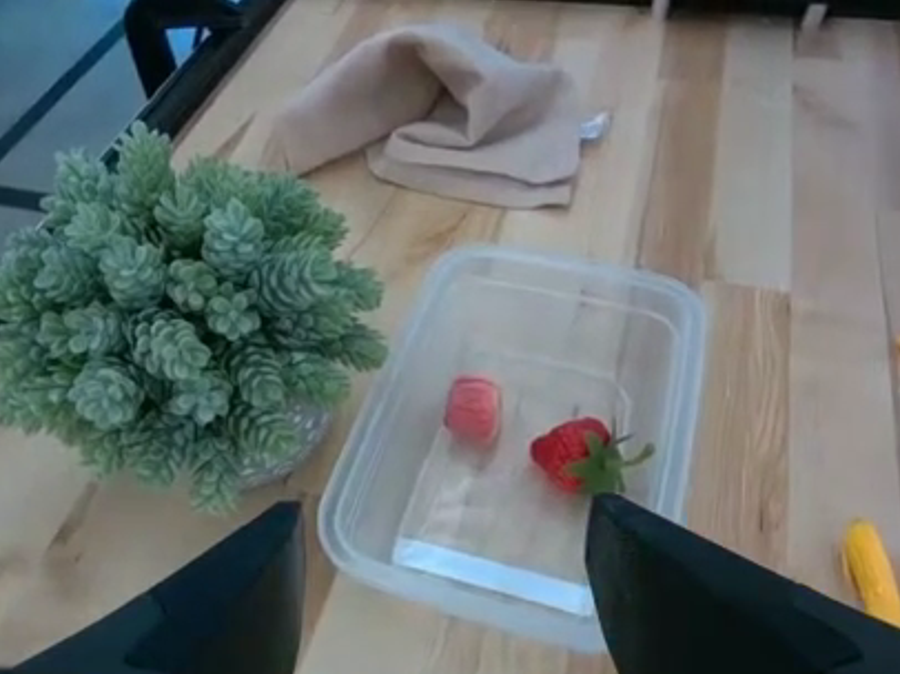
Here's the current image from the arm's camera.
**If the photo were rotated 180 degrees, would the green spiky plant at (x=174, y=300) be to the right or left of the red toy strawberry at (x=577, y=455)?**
Right

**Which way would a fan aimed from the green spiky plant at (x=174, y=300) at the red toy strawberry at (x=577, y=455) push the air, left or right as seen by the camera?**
Right

